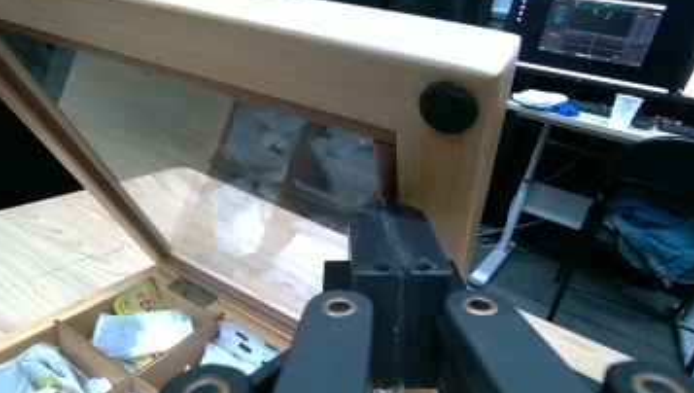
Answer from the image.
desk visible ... YES
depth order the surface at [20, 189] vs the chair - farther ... chair
